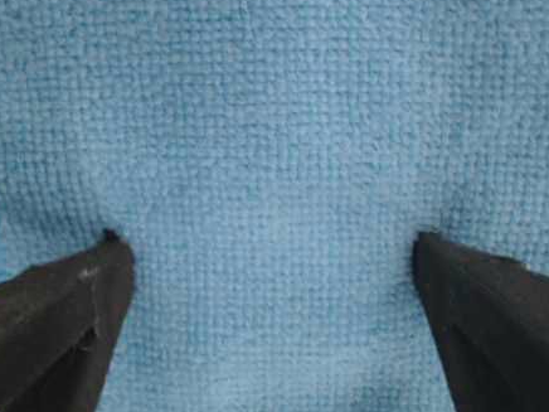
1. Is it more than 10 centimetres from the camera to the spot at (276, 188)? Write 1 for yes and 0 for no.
1
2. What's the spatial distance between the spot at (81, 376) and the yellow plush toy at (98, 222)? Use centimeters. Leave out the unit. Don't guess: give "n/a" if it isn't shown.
n/a
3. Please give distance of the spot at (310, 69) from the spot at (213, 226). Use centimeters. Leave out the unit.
3.7
